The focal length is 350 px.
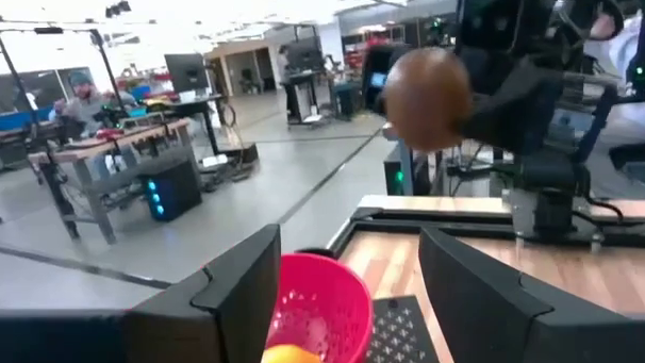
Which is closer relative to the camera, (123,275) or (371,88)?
(371,88)

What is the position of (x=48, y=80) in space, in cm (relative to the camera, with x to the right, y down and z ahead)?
(-349.5, -128.9, 435.9)

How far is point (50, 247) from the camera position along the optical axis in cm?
328.4

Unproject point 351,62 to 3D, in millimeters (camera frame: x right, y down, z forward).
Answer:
(506, -2056, 5986)

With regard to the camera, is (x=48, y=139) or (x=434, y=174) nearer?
(x=434, y=174)

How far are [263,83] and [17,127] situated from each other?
12.049 ft

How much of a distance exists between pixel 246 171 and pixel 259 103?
7.170ft

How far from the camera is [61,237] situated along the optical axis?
136.63 inches

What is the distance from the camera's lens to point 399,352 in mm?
270

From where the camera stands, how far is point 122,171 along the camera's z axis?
3.37m

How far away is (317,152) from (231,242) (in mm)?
2459

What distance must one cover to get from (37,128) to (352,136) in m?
3.90

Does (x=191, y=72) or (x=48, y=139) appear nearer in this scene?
(x=48, y=139)

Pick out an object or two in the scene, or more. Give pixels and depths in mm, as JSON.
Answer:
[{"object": "bowl", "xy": [319, 302], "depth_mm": 282}]

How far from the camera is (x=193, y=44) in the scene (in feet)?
18.45

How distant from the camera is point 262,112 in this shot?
6.43 meters

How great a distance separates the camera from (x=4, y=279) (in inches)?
110.36

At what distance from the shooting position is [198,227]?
3.20 m
